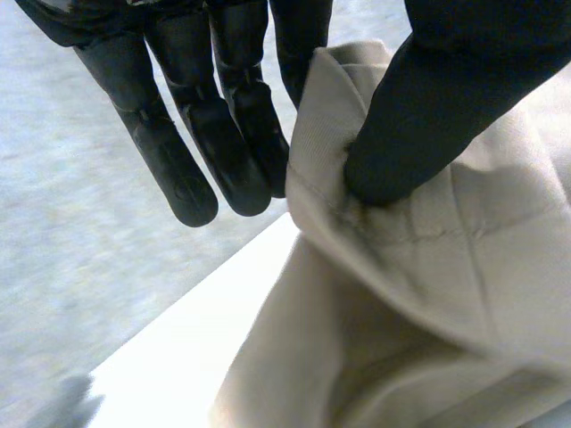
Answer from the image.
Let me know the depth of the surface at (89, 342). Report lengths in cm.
Somewhere near 53.3 centimetres.
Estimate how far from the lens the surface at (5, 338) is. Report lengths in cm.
Roughly 48.6 centimetres.
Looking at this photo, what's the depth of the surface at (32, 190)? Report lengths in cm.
Depth: 49.6 centimetres.
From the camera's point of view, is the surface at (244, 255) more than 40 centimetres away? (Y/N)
Y.
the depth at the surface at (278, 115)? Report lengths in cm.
The surface at (278, 115) sits about 67.1 centimetres away.
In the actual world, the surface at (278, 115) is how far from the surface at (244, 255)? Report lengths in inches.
It comes to 10.9 inches.
